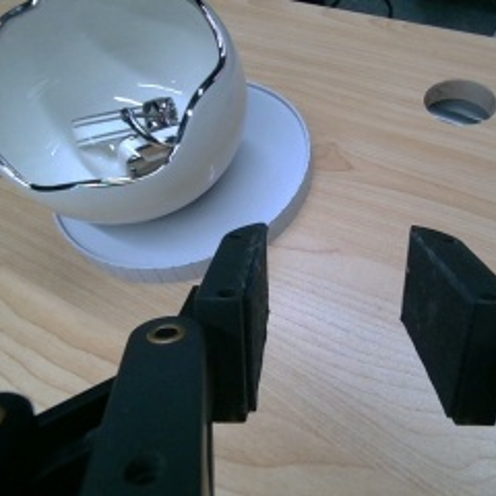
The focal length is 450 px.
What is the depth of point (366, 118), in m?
0.32
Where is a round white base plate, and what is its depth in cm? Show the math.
Position in the image: (263, 174)
Endpoints: (106, 268), (307, 131)
Size in the image = sqrt((307 - 106)^2 + (268 - 131)^2) = 243 px
Actual size: about 15.0 cm
Depth = focal length * actual size / size in the image = 450 * 15.0 / 243 = 27.8 cm
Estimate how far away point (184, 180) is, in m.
0.22
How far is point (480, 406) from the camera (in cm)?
8.0
